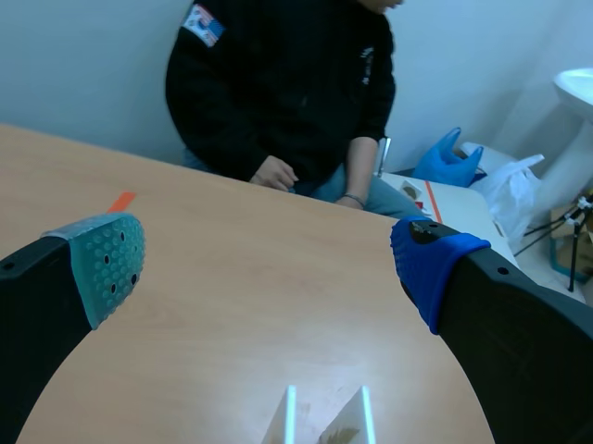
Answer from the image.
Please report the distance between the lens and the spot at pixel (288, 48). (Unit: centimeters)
Around 67.6 centimeters
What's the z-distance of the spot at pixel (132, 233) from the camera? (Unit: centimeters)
Around 11.2 centimeters
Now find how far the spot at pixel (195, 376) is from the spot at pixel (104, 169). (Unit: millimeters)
Around 382 millimeters
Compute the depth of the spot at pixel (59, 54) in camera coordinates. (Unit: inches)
Around 34.3 inches
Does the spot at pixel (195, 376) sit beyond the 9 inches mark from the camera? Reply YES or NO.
YES
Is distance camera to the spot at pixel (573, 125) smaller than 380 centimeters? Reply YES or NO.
YES
